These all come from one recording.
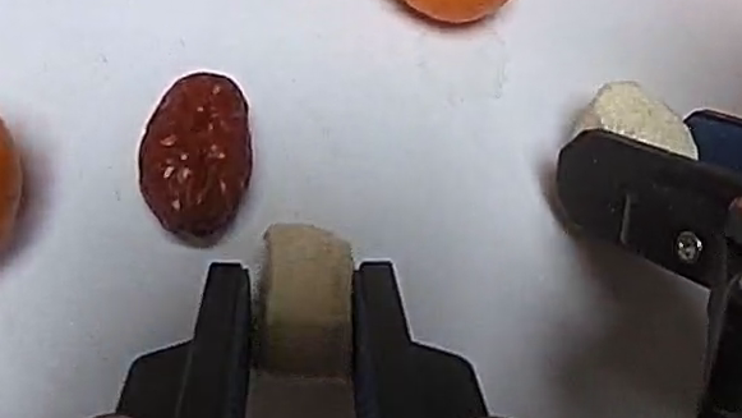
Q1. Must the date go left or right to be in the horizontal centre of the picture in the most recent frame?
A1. Right.

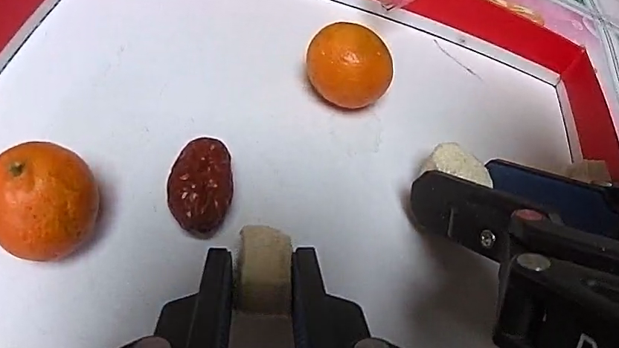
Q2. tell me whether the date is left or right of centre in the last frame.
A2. Left.

